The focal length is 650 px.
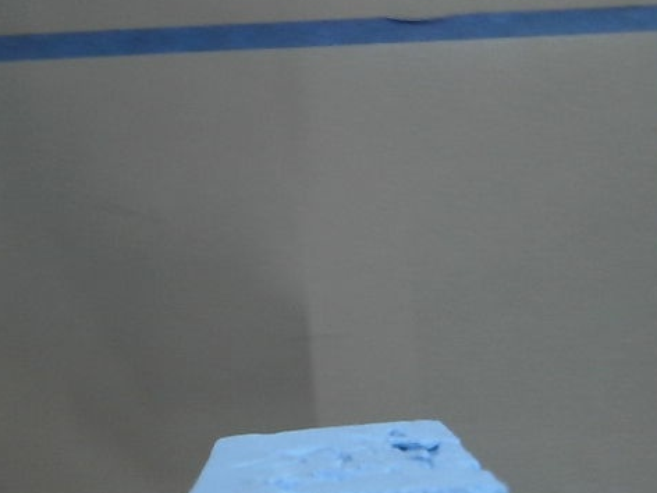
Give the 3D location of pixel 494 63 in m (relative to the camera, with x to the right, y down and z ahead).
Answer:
(0.064, -0.070, 0.256)

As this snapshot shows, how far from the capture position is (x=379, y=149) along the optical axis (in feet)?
0.83

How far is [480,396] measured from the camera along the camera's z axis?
0.821 ft

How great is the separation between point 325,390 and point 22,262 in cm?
12.5

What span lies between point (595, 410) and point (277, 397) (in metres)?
0.12

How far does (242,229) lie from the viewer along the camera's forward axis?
0.811 ft

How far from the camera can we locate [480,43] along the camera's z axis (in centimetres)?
25.6

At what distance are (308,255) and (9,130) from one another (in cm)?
12.4

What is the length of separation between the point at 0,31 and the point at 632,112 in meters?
0.24

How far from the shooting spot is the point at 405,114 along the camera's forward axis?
25.3 cm

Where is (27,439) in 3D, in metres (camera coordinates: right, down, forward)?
(-0.115, 0.073, 0.239)

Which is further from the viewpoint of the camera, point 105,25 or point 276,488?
point 105,25

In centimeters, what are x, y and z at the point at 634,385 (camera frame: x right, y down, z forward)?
(11.8, 5.4, 25.5)

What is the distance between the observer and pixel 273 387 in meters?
0.24

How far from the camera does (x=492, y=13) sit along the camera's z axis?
0.26 m

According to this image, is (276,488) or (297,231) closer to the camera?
(276,488)

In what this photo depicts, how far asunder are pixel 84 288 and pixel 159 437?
64 mm

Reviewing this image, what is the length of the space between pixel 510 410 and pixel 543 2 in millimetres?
158

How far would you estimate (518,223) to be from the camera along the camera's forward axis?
25.4 centimetres

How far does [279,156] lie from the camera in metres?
0.25

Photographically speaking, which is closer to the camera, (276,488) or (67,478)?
(276,488)
